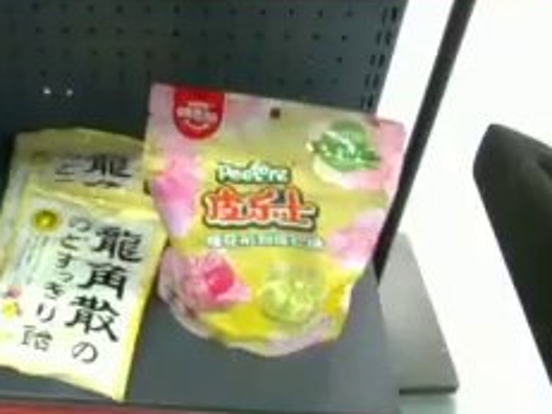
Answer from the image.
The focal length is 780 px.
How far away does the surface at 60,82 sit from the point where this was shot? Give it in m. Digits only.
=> 0.723
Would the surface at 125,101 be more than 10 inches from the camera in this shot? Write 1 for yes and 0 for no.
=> 1
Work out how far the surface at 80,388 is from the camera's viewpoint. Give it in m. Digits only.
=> 0.583
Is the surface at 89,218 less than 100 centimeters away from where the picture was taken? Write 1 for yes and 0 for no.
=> 1
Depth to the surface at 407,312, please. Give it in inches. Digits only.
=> 50.8
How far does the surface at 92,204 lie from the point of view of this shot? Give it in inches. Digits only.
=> 27.1
